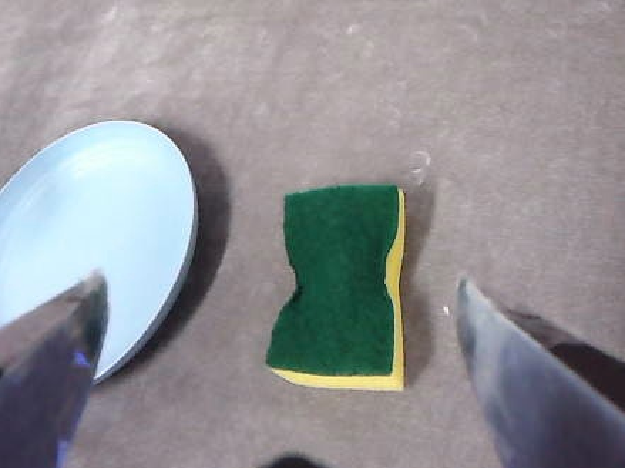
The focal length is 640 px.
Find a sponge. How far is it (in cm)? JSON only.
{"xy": [336, 333], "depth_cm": 31.6}
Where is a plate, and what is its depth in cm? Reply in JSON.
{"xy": [103, 199], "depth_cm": 47.4}
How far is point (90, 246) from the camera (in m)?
0.458
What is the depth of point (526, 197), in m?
0.340
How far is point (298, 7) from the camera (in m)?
0.490
